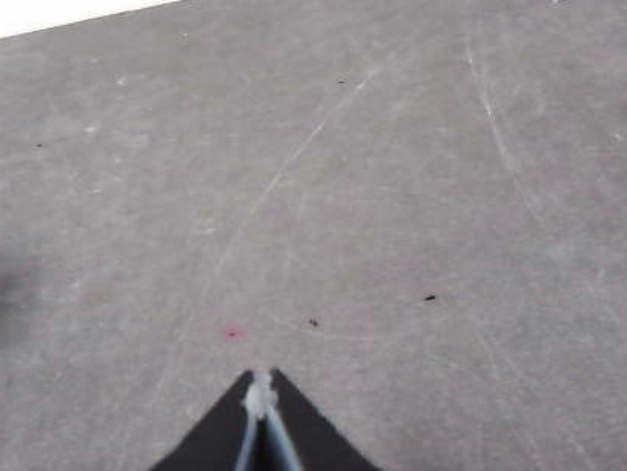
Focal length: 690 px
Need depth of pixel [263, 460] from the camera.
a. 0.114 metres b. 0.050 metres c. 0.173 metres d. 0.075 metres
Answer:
a
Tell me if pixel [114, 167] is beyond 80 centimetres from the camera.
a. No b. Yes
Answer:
a
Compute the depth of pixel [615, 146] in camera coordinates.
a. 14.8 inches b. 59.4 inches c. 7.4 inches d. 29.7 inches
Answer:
a
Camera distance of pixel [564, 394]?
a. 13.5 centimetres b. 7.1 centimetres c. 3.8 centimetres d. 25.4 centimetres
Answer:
d
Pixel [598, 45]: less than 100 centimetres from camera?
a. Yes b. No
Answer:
a
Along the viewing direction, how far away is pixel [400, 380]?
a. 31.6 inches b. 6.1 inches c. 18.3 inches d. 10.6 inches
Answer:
d
